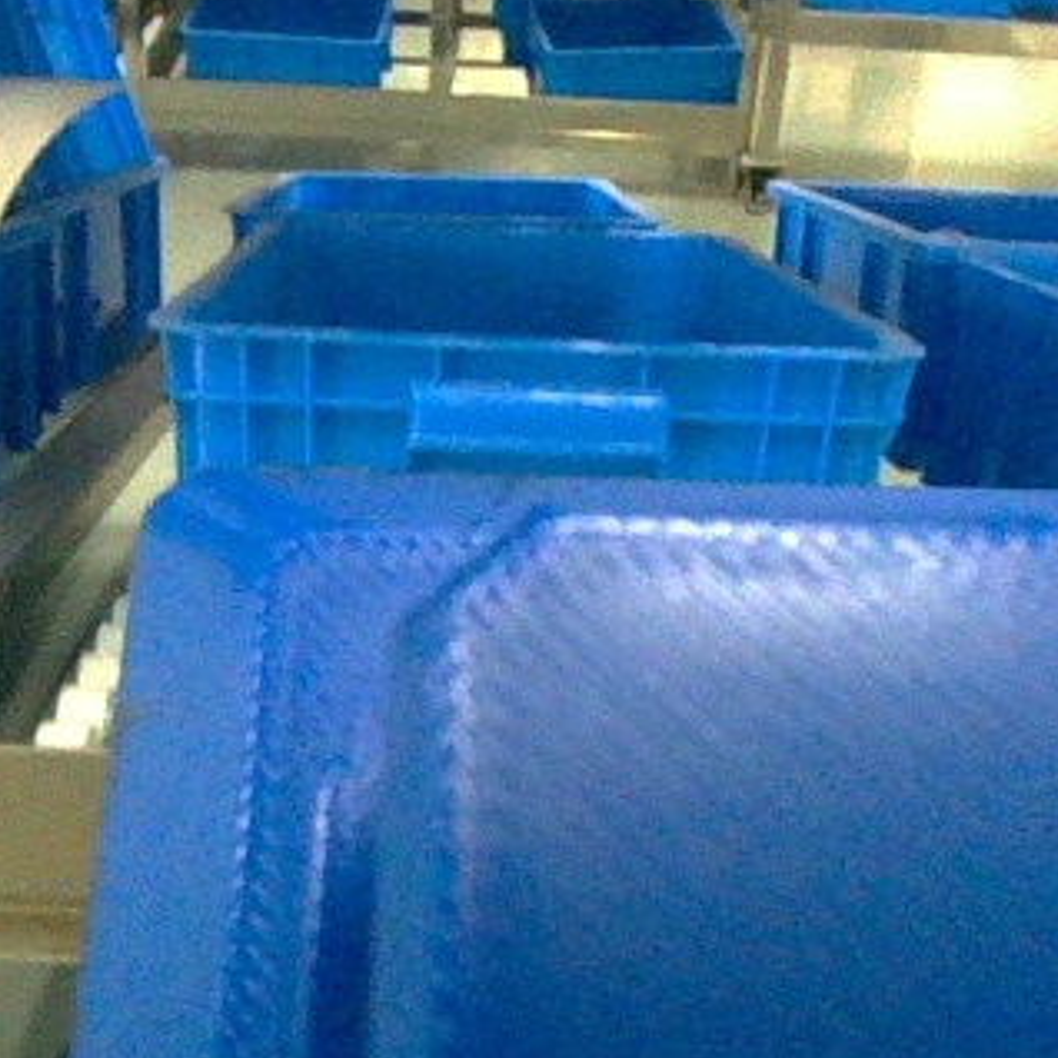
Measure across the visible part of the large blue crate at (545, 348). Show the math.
Physical size ≈ 30.0 cm
Opposite edges: (164, 340), (916, 356)
Size in pixels = √((916 − 164)² + (356 − 340)²) = 752 px
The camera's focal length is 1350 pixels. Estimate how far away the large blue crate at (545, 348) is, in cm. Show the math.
Depth = focal length × physical size / size in pixels = 1350 × 30.0 / 752 = 53.9 cm
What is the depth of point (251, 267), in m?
0.762
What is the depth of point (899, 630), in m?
0.070
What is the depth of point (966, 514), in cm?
7.3
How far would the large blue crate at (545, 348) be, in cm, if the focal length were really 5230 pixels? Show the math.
Depth = focal length × physical size / size in pixels = 5230 × 30.0 / 752 = 208.6 cm
